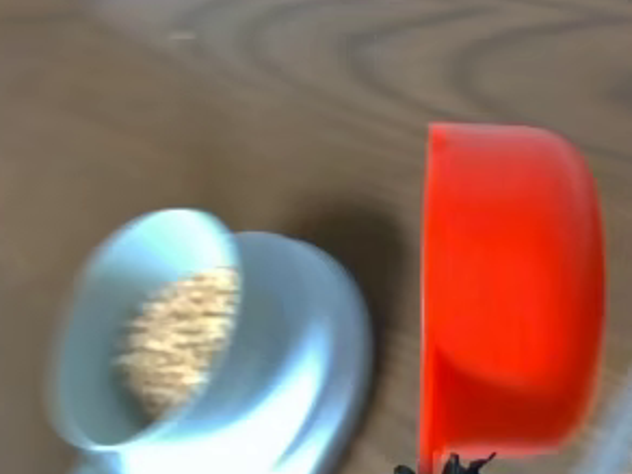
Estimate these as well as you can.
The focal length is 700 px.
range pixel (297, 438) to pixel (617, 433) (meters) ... 0.162
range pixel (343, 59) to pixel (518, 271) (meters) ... 0.401
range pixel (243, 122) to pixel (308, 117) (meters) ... 0.061
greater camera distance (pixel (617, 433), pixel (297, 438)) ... pixel (297, 438)
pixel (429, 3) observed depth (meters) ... 0.447
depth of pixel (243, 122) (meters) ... 0.511
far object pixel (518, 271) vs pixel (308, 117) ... pixel (308, 117)
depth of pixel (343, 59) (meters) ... 0.474
